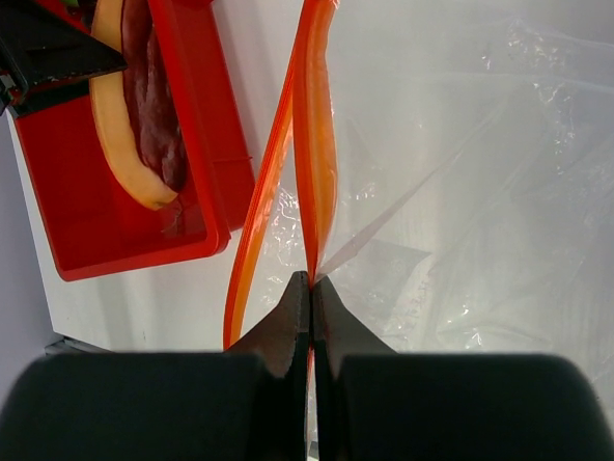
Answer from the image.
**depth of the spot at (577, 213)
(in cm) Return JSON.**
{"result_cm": 24.3}

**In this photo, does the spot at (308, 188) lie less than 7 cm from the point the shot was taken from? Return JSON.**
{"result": false}

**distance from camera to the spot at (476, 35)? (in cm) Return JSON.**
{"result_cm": 25.4}

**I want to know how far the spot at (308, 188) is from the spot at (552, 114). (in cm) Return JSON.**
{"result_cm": 18.6}

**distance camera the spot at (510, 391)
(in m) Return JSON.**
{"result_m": 0.032}

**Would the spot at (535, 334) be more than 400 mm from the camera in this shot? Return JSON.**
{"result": false}

